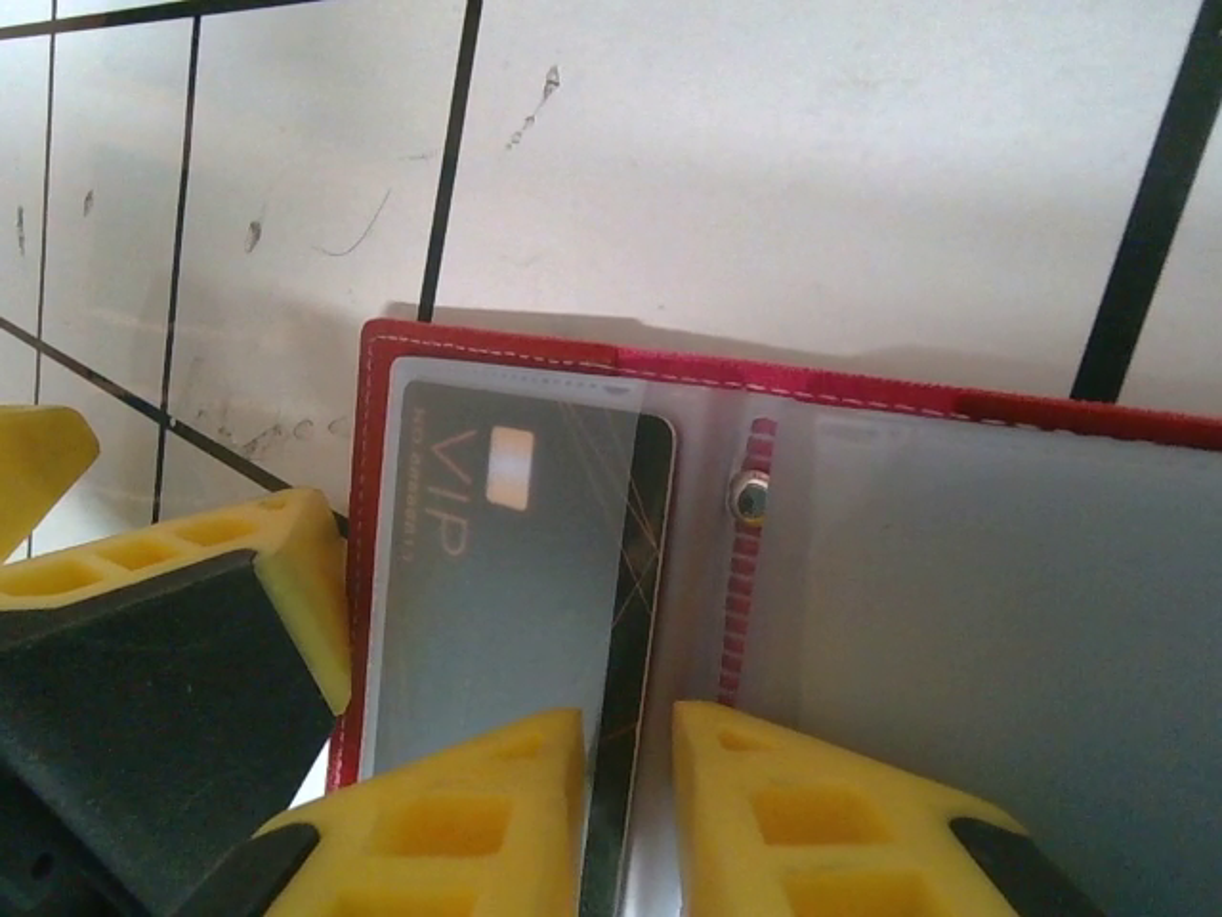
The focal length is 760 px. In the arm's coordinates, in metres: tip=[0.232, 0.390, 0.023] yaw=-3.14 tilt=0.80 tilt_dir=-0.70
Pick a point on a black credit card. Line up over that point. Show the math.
Black credit card: at (518, 575)
Where the gripper would land: (649, 734)
Gap right in the image ≈ -0.021 m
Gap up in the image ≈ 0.020 m
Image right, in the arm's axes = (cos(yaw), sin(yaw)) = (cos(-3.14), sin(-3.14)) = (-1.000, -0.002)
Image up, in the arm's axes = (-sin(yaw), cos(yaw)) = (0.002, -1.000)
Move = gap right × image right + gap up × image up = -0.021 × (-1.000, -0.002) + 0.020 × (0.002, -1.000) = (0.021, -0.020) m
Target = tip + move = (0.232, 0.390) + (0.021, -0.020) = (0.253, 0.370) m
Length of the move = √(0.021² + (-0.020)²) = 0.029 m
Lined up before moving (within 0.02 m)? 0.029 ≥ 0.02, so no
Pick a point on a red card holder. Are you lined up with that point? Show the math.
Red card holder: at (917, 409)
Where the gripper would land: (649, 734)
Gap right in the image ≈ 0.033 m
Gap up in the image ≈ 0.040 m
Image right, in the arm's axes = (cos(yaw), sin(yaw)) = (cos(-3.14), sin(-3.14)) = (-1.000, -0.002)
Image up, in the arm's axes = (-sin(yaw), cos(yaw)) = (0.002, -1.000)
Move = gap right × image right + gap up × image up = 0.033 × (-1.000, -0.002) + 0.040 × (0.002, -1.000) = (-0.033, -0.040) m
Target = tip + move = (0.232, 0.390) + (-0.033, -0.040) = (0.199, 0.350) m
Length of the move = √((-0.033)² + (-0.040)²) = 0.052 m
Lined up (within 0.02 m)? 0.052 ≥ 0.02, so no
